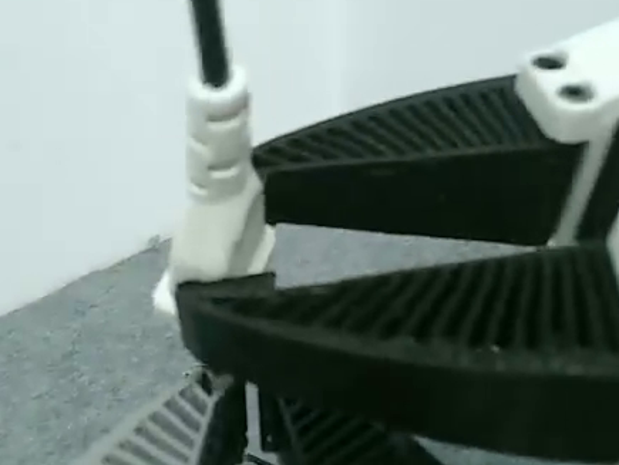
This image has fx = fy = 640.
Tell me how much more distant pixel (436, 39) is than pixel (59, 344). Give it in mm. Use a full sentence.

With pixel (59, 344) set to zero depth, pixel (436, 39) sits at 219 millimetres.

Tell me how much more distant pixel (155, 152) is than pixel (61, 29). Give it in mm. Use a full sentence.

With pixel (61, 29) set to zero depth, pixel (155, 152) sits at 100 millimetres.

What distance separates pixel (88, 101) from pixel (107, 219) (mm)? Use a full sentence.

The distance from pixel (88, 101) to pixel (107, 219) is 108 millimetres.

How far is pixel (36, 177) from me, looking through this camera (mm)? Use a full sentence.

Seen from the camera, pixel (36, 177) lies at a depth of 535 millimetres.

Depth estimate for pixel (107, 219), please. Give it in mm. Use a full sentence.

Seen from the camera, pixel (107, 219) lies at a depth of 598 millimetres.

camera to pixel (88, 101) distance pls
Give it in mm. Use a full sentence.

Relative to the camera, pixel (88, 101) sits at a depth of 557 millimetres.

